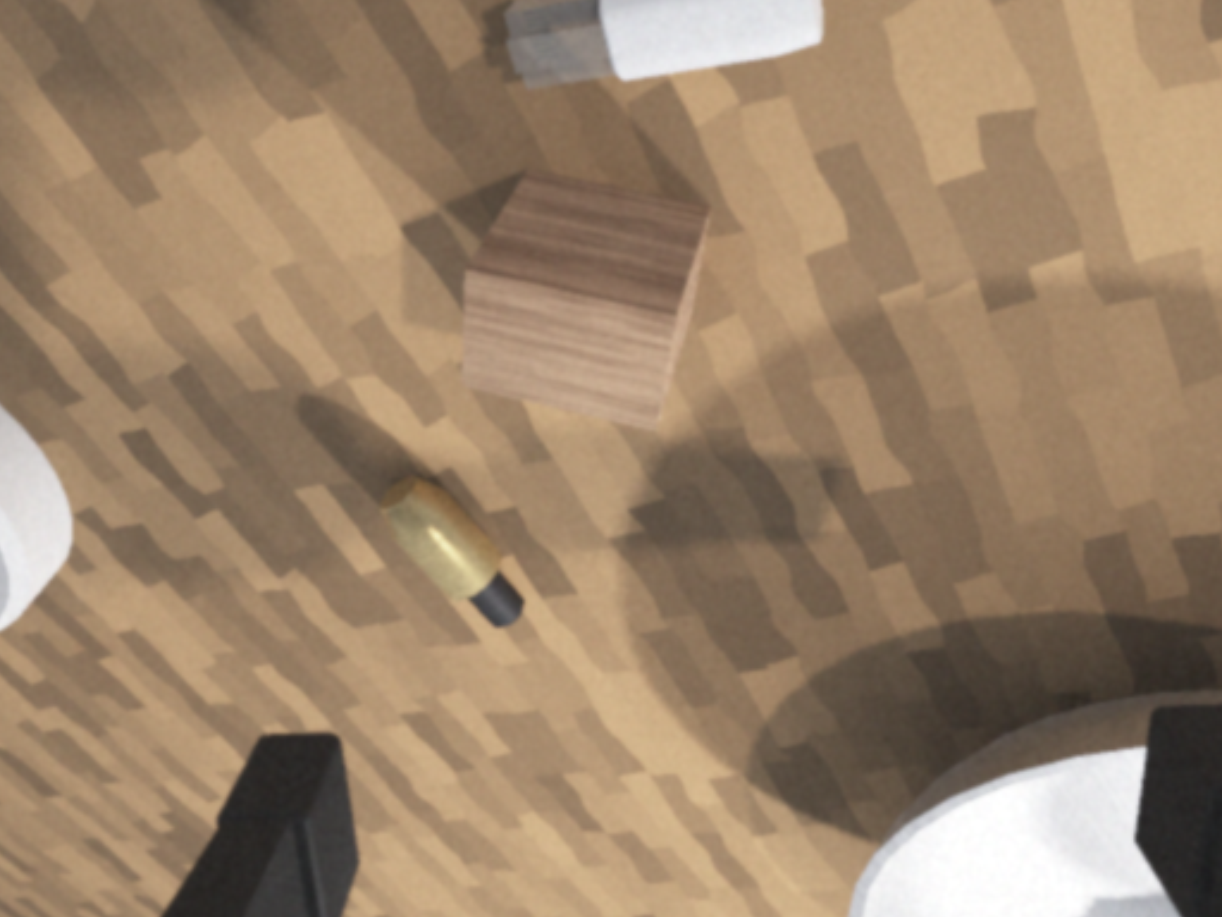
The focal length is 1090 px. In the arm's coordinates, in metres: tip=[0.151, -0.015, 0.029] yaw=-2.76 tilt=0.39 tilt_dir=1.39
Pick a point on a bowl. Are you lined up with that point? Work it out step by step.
Bowl: pixel (1075, 851)
Spot straight below the gripper: (800, 381)
Gap right in the image ≈ 0.073 m
Gap up in the image ≈ -0.129 m
Image right, in the arm's axes = (cos(yaw), sin(yaw)) = (cos(-2.76), sin(-2.76)) = (-0.928, -0.372)
Image up, in the arm's axes = (-sin(yaw), cos(yaw)) = (0.372, -0.928)
Move = gap right * image right + gap up * image up = 0.073 * (-0.928, -0.372) + (-0.129) * (0.372, -0.928) = (-0.116, 0.093) m
Goal = tip + move = (0.151, -0.015) + (-0.116, 0.093) = (0.035, 0.078) m
Length of the move = sqrt((-0.116)^2 + 0.093^2) = 0.149 m
Lined up (within 0.02 m)? 0.149 >= 0.02, so no
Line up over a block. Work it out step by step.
Block: pixel (583, 297)
Spot straight below the gripper: (800, 381)
Gap right in the image ≈ -0.030 m
Gap up in the image ≈ 0.036 m
Image right, in the arm's axes = (cos(yaw), sin(yaw)) = (cos(-2.76), sin(-2.76)) = (-0.928, -0.372)
Image up, in the arm's axes = (-sin(yaw), cos(yaw)) = (0.372, -0.928)
Move = gap right * image right + gap up * image up = -0.030 * (-0.928, -0.372) + 0.036 * (0.372, -0.928) = (0.041, -0.022) m
Goal = tip + move = (0.151, -0.015) + (0.041, -0.022) = (0.192, -0.037) m
Length of the move = sqrt(0.041^2 + (-0.022)^2) = 0.047 m
Already lined up (within 0.02 m)? 0.047 >= 0.02, so no
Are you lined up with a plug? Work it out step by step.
Plug: pixel (671, 17)
Spot straight below the gripper: (800, 381)
Gap right in the image ≈ -0.021 m
Gap up in the image ≈ 0.070 m
Image right, in the arm's axes = (cos(yaw), sin(yaw)) = (cos(-2.76), sin(-2.76)) = (-0.928, -0.372)
Image up, in the arm's axes = (-sin(yaw), cos(yaw)) = (0.372, -0.928)
Move = gap right * image right + gap up * image up = -0.021 * (-0.928, -0.372) + 0.070 * (0.372, -0.928) = (0.046, -0.057) m
Goal = tip + move = (0.151, -0.015) + (0.046, -0.057) = (0.197, -0.072) m
Length of the move = sqrt(0.046^2 + (-0.057)^2) = 0.073 m
Lined up (within 0.02 m)? 0.073 >= 0.02, so no
